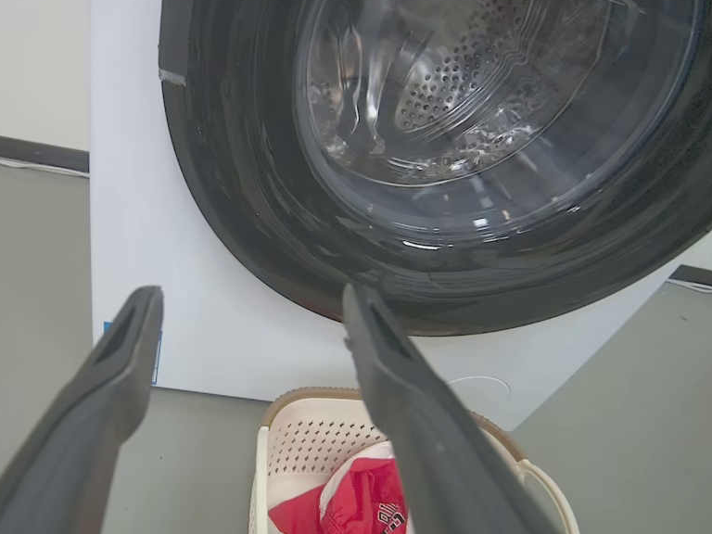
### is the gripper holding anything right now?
no, its jaws are open with nothing between them.

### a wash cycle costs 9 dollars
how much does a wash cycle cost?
9 dollars

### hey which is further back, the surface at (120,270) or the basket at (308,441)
The more distant is the basket at (308,441).

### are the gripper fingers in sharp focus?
no, they look a bit blurry compared with the scene behind them.

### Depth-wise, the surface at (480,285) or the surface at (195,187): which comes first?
It's the surface at (195,187).

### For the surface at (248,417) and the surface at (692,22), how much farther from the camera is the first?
The surface at (248,417) is 0.209 meters farther back.

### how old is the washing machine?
the photo can't show how old it is.

